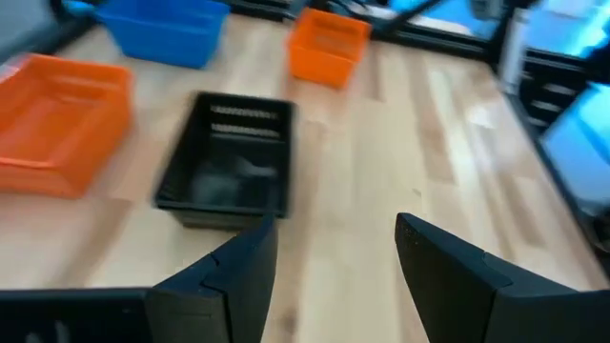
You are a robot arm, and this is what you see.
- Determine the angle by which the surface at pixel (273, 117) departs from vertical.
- 11°.
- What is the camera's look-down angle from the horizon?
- 47°.
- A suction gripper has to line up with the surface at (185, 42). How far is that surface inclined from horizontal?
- 83°.
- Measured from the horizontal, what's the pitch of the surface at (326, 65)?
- 80°.
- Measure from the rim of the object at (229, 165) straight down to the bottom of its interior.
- 5.1cm.
